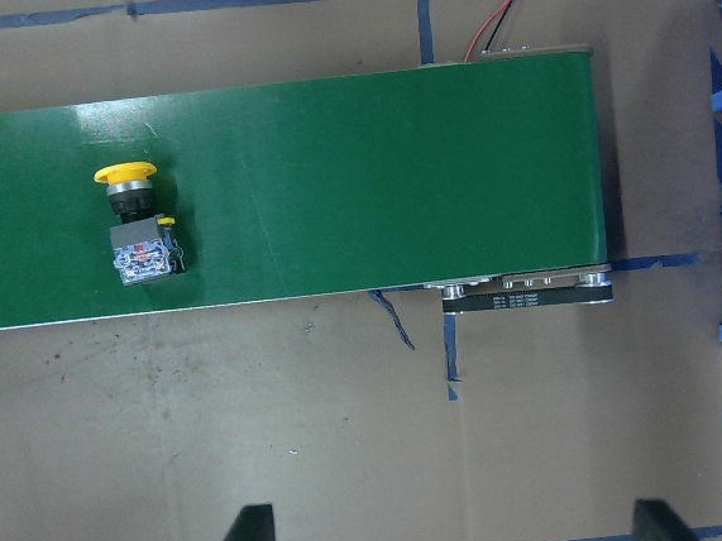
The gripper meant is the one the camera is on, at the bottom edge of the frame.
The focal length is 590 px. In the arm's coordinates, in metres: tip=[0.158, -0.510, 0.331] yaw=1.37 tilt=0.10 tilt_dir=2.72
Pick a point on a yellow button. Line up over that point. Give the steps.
Yellow button: pixel (127, 176)
Where the gripper would land: (414, 367)
Gap right in the image ≈ -0.194 m
Gap up in the image ≈ 0.147 m
Image right, in the arm's axes = (cos(yaw), sin(yaw)) = (cos(1.37), sin(1.37)) = (0.199, 0.980)
Image up, in the arm's axes = (-sin(yaw), cos(yaw)) = (-0.980, 0.199)
Move = gap right × image right + gap up × image up = -0.194 × (0.199, 0.980) + 0.147 × (-0.980, 0.199) = (-0.183, -0.161) m
Target = tip + move = (0.158, -0.510) + (-0.183, -0.161) = (-0.025, -0.671) m
Length of the move = √((-0.183)² + (-0.161)²) = 0.244 m
Lined up to begin with (within 0.02 m)? 0.244 ≥ 0.02, so no
